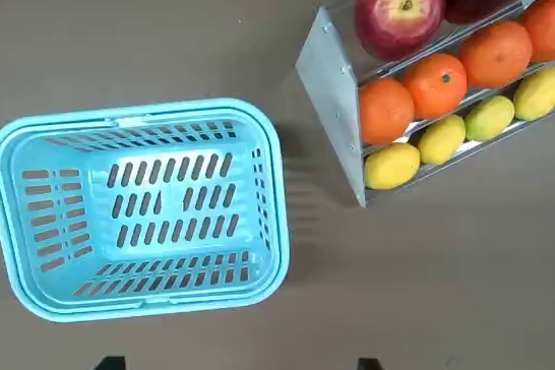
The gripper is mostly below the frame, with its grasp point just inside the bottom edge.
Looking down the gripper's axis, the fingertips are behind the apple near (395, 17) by 0.218 m.
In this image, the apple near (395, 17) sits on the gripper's right.
